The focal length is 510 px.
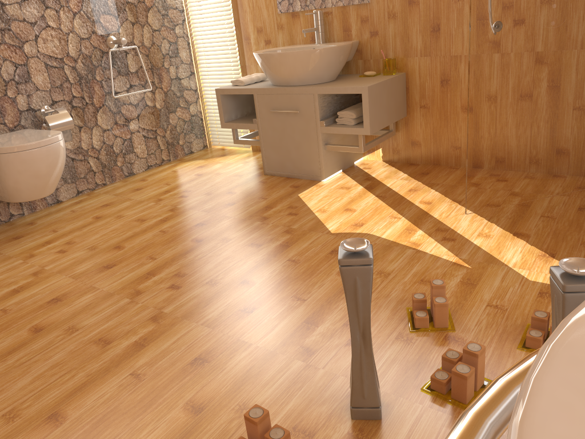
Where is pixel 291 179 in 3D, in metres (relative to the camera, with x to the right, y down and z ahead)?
(-0.01, -0.25, 3.23)

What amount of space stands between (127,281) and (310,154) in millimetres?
1419

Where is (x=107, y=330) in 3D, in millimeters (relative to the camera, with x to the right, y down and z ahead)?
(-662, 396, 1815)

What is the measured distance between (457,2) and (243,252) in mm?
1814

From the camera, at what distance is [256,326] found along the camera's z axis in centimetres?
173

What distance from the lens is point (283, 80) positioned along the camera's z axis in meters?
3.07

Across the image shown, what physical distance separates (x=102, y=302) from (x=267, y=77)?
1.80 meters

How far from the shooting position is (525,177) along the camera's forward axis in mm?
2373

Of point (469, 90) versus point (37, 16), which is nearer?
point (469, 90)

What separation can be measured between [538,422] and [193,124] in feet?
13.1

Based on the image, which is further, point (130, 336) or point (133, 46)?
point (133, 46)

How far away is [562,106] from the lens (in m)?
2.29

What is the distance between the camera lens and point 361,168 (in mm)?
3295

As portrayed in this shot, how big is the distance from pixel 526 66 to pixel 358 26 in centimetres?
127

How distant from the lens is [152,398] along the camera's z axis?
145cm

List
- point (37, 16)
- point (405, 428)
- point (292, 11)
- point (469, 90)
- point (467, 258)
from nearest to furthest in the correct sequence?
point (405, 428) → point (467, 258) → point (469, 90) → point (37, 16) → point (292, 11)

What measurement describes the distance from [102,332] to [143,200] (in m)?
1.47

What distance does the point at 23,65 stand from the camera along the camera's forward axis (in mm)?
2974

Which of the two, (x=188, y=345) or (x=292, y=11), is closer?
(x=188, y=345)

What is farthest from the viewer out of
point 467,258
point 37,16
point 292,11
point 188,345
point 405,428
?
point 292,11

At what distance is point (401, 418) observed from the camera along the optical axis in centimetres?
128

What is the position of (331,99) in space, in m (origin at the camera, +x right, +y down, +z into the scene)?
(0.23, -0.72, 3.05)

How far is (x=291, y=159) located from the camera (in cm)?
321
